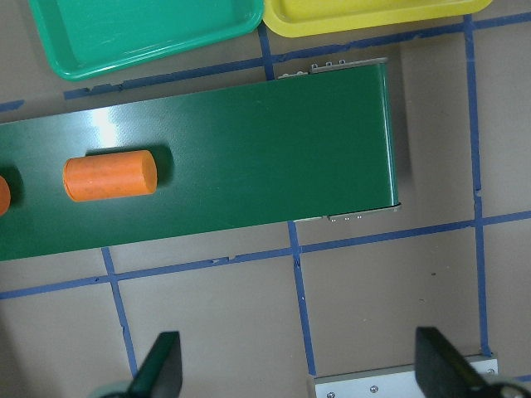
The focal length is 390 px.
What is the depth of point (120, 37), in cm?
44.8
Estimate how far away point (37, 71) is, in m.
0.46
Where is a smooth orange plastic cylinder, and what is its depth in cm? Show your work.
Pixel: (96, 177)
Edges: (63, 181), (156, 171)
Span in pixels = √((156 − 63)² + (181 − 171)²) = 94 px
True span ≈ 9.0 cm
Distance from the camera = focal length × true span / span in pixels = 390 × 9.0 / 94 = 37.3 cm
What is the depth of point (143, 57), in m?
0.43
